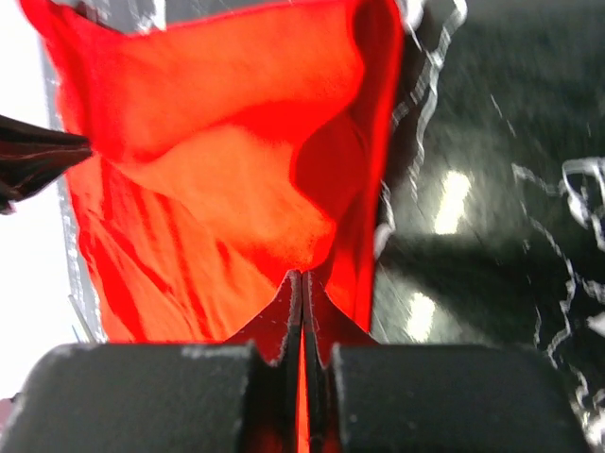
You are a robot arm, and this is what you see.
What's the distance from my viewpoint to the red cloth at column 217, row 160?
about 21.2cm

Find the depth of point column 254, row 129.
about 18.6cm

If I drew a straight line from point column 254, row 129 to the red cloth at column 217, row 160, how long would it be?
about 3.8cm

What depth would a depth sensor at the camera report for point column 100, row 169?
about 44.0cm

